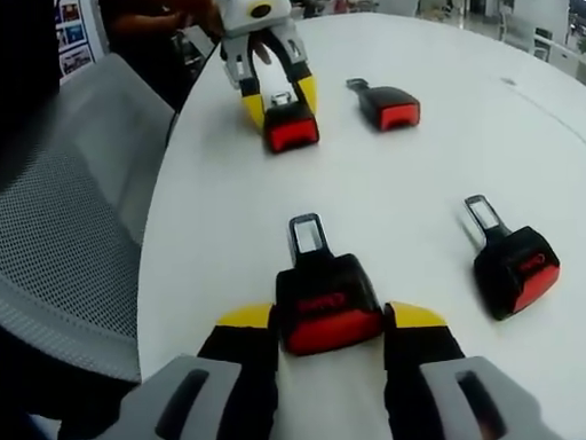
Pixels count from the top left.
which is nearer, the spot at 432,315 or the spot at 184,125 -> spot at 432,315
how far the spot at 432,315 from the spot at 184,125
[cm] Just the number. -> 42.0
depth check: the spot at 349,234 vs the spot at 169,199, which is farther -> spot at 169,199
